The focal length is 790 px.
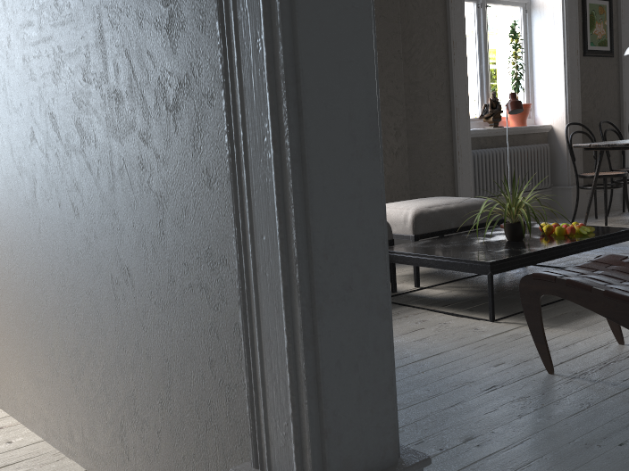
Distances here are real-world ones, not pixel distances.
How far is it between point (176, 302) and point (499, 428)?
3.85 feet

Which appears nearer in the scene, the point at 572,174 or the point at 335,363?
the point at 335,363

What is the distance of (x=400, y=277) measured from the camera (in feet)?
16.5

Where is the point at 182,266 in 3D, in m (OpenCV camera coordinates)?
(-0.28, 0.07, 1.77)

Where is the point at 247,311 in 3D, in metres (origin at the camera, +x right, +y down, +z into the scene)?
(-0.12, 0.14, 1.52)

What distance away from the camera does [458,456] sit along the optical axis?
7.45 ft

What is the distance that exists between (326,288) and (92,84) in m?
0.98

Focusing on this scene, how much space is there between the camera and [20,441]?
2728 mm

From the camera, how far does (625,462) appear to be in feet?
6.98

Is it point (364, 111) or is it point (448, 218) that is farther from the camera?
point (448, 218)

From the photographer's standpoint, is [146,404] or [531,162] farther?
[531,162]

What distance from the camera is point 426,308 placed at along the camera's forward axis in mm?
4144

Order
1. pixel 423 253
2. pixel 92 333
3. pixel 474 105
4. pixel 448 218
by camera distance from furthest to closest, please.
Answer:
pixel 474 105, pixel 448 218, pixel 423 253, pixel 92 333

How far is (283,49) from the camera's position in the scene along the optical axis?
1.34 m

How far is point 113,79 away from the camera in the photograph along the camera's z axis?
1929mm

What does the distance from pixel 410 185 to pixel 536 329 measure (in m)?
3.24

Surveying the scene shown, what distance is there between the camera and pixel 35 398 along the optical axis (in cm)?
273

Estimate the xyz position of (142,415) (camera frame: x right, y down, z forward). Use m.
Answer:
(-0.43, 0.45, 2.05)

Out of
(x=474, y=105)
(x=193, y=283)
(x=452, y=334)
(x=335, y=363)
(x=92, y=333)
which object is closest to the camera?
(x=335, y=363)

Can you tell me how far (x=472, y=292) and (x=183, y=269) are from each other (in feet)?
9.65

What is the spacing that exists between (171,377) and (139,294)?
0.73ft

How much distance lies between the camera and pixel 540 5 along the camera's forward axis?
7.29 m

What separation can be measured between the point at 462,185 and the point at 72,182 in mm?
4585
